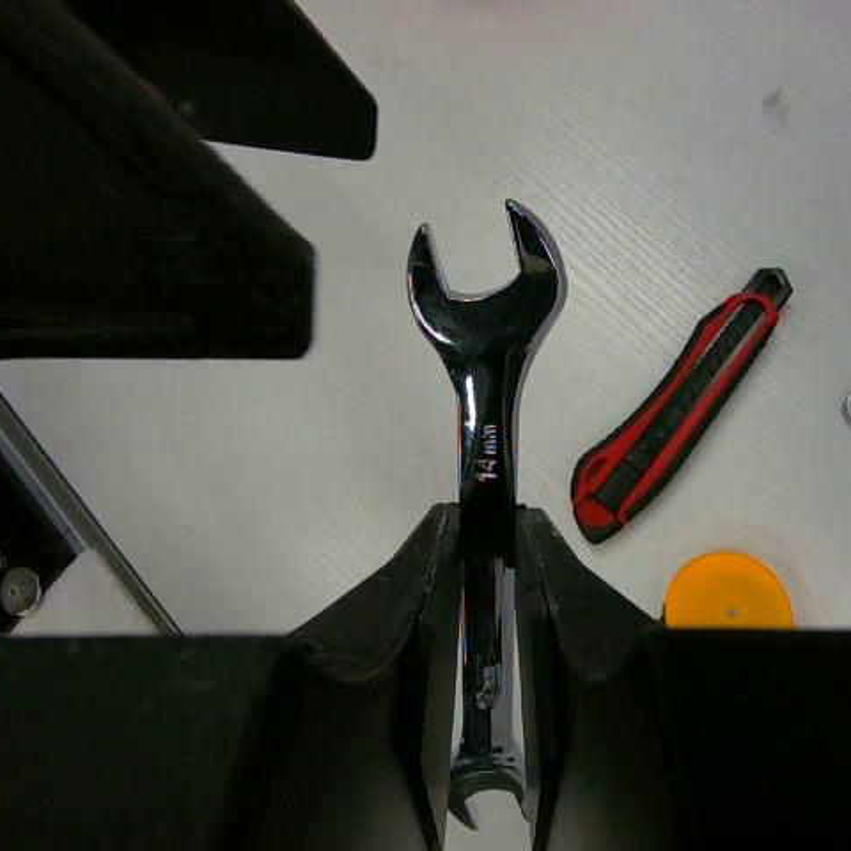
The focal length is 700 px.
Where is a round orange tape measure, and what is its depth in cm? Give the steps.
Position in the image: (724, 589)
Edge pixels: (669, 589), (784, 589)
Size in pixels = 784 - 669 = 115 px
True size ≈ 5.0 cm
Distance from the camera = focal length × true size / size in pixels = 700 × 5.0 / 115 = 30.4 cm
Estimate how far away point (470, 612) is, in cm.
13.3
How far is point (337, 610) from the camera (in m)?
0.089
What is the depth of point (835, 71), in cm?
35.7
